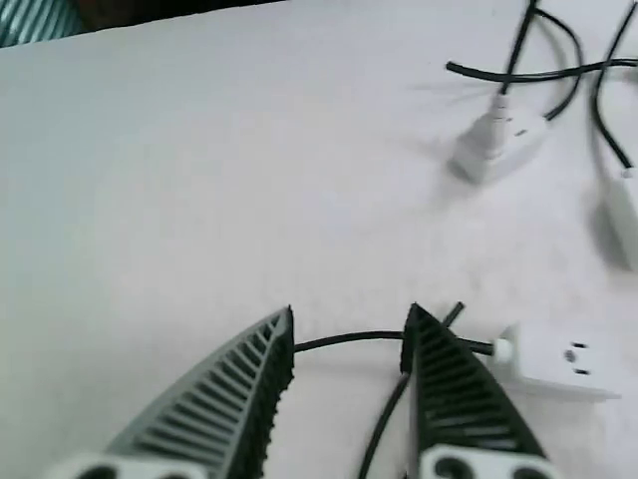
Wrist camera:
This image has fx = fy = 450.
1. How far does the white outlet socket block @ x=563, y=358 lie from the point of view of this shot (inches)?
Somewhere near 8.5 in.
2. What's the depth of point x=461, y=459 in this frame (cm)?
7.5 cm or so.
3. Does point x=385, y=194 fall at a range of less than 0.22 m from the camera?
No.
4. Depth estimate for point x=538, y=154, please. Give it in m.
Point x=538, y=154 sits about 0.292 m away.
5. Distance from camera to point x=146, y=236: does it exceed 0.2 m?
Yes.
